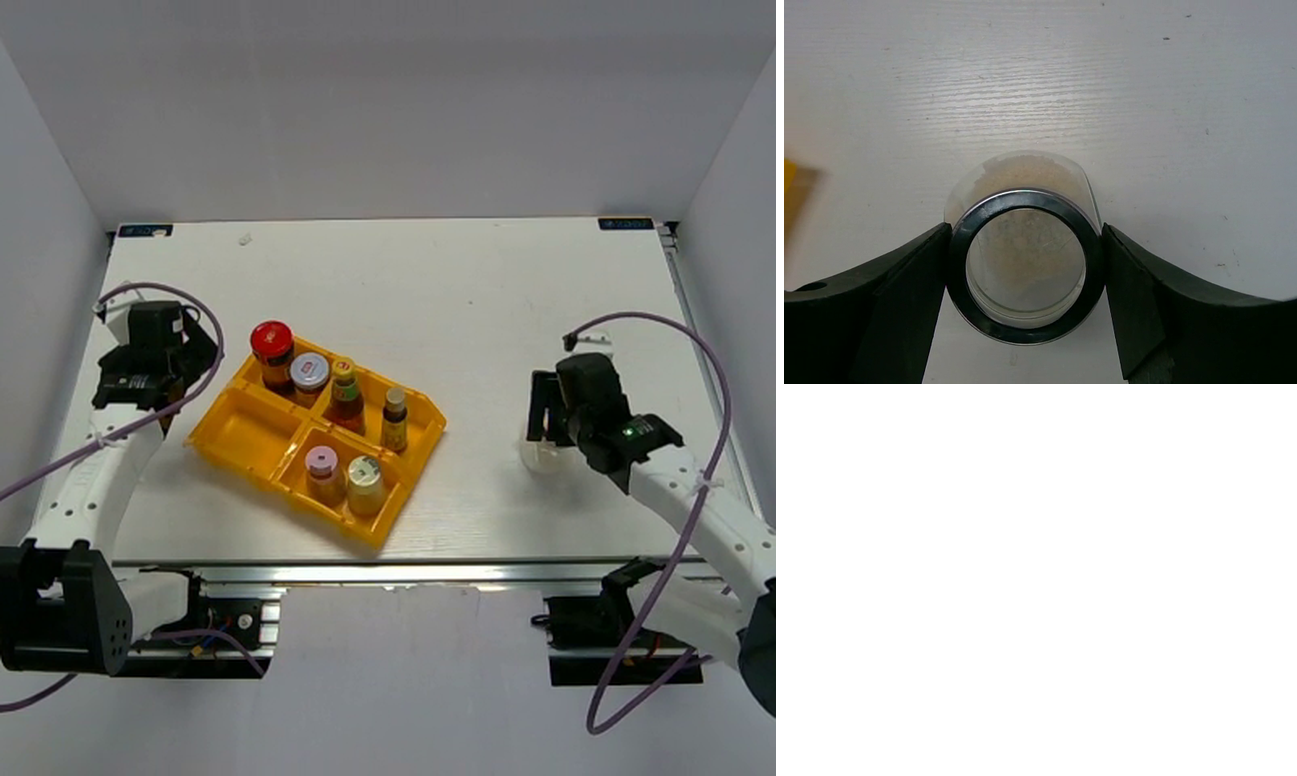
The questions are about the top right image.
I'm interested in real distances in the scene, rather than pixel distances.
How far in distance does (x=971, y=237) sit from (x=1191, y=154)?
0.594 ft

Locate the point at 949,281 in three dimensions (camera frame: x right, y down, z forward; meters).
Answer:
(-0.038, 0.035, 0.130)

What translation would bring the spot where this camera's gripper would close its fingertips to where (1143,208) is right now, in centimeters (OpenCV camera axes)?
(8.4, -0.8, 8.7)

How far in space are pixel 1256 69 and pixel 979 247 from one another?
0.769 feet

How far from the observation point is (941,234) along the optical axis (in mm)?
130

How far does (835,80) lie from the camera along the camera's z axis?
0.23 meters

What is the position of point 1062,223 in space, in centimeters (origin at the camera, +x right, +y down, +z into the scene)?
(0.9, 1.1, 13.3)

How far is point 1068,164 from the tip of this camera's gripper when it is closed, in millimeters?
97

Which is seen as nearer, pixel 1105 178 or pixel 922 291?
pixel 922 291

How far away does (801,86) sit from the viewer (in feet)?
0.75

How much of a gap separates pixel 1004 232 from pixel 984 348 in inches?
6.20

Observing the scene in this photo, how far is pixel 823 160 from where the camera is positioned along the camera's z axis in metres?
0.23

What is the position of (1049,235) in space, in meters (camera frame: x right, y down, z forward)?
(0.004, 0.017, 0.135)

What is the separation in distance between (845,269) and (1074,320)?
0.20 metres

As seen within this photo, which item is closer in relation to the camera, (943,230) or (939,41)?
(943,230)

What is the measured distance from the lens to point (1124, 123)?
0.23 metres

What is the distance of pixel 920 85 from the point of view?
22.8 centimetres

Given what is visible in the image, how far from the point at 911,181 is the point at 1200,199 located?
21.8 centimetres

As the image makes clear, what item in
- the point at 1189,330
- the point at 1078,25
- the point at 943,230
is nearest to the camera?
the point at 1189,330

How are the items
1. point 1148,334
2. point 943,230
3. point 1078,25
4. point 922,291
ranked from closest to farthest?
point 1148,334, point 922,291, point 943,230, point 1078,25

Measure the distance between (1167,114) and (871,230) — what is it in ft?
0.79

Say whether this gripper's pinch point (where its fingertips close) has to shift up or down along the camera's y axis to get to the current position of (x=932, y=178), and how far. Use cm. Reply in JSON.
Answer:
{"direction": "up", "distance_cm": 3.0}

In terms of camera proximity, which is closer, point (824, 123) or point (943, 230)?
point (943, 230)

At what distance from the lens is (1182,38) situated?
22.4cm

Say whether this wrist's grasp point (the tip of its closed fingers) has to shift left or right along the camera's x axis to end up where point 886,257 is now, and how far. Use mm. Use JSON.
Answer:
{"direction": "left", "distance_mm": 44}

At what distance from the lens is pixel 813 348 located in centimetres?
6.0

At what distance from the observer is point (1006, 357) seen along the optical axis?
24.9 centimetres
